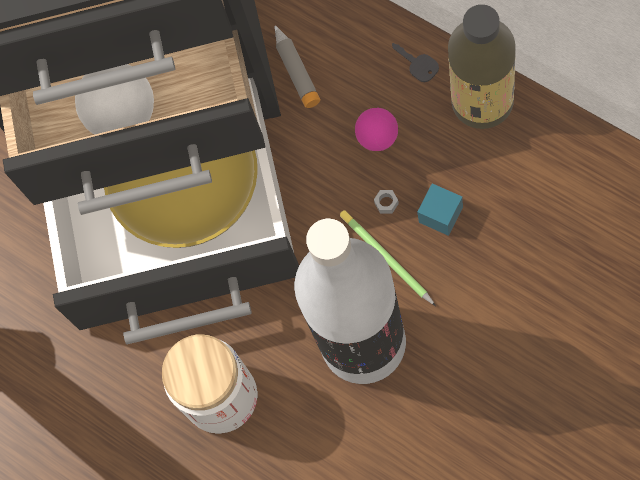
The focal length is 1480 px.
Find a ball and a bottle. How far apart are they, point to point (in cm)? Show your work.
Ball: at (115, 104), depth ≈ 123.0 cm
Bottle: at (482, 68), depth ≈ 125.2 cm
Offset across the image ≈ 30.9 cm
Depth offset = 125.2 − 123.0 = 2.2 cm
Distance = √(offset across the image² + depth offset²) = √(30.9² + 2.2²) = 31.0 cm
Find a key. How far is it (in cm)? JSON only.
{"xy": [419, 64], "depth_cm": 139.2}
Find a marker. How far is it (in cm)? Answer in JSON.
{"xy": [296, 69], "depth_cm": 139.0}
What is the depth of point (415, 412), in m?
1.295
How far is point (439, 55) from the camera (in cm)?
139.6
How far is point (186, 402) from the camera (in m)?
1.209
